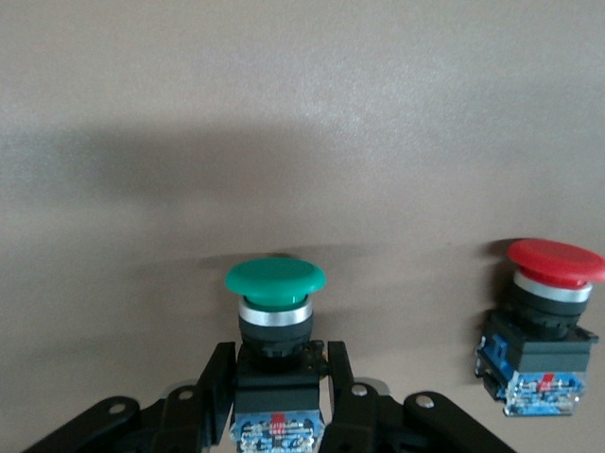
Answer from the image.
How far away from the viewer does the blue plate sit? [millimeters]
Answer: can't see any blue plate
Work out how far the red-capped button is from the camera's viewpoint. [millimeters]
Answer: approx. 149 mm
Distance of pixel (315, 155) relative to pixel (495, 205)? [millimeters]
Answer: approx. 86 mm
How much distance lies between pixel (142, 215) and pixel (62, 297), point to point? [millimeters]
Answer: approx. 53 mm
